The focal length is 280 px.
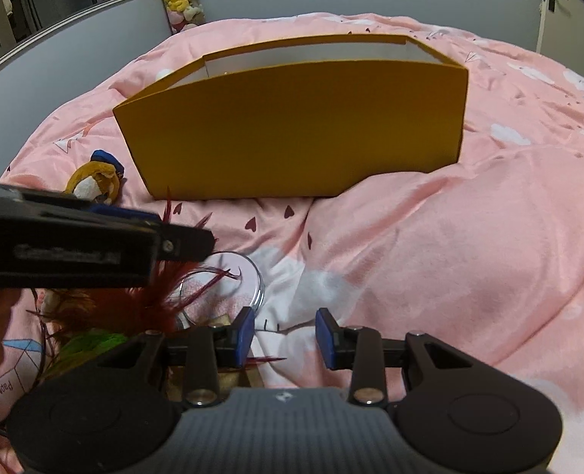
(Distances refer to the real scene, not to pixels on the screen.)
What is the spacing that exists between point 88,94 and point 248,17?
1.692 m

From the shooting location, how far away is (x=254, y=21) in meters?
0.836

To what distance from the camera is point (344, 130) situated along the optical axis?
20.0 cm

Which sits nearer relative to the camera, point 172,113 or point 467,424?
point 467,424

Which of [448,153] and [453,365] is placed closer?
[453,365]

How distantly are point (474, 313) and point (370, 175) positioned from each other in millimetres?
140

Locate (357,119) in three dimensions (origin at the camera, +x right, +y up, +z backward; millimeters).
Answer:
(48, 86, -192)

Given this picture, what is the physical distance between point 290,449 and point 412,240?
132 mm

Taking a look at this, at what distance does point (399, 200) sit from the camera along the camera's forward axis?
0.180 m

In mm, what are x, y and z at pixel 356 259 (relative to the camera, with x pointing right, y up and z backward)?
(39, -14, -173)

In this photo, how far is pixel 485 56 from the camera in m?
0.509

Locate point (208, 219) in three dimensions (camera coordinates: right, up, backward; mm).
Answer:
(-75, 17, -252)

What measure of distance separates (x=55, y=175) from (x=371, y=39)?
1.515 ft

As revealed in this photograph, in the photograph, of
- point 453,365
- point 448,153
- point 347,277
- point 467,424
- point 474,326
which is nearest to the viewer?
point 467,424

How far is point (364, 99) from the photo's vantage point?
0.591 ft

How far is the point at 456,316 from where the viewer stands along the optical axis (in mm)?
123

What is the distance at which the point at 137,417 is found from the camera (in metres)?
0.044

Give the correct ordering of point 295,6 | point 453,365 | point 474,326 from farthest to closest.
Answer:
point 295,6 > point 474,326 > point 453,365

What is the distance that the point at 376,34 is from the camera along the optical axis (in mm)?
296

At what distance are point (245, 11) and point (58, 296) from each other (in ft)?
7.230

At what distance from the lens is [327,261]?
18.3 centimetres

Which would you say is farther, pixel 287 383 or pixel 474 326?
pixel 287 383

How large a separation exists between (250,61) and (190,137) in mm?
214
